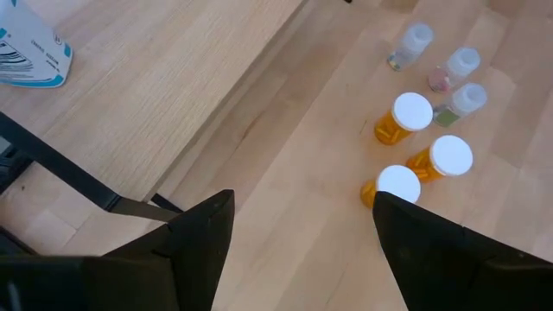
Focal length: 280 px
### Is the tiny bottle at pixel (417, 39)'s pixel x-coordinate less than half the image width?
no

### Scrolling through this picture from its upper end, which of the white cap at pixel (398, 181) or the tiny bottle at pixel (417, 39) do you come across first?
the tiny bottle

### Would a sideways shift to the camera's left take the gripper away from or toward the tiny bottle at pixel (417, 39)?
away from

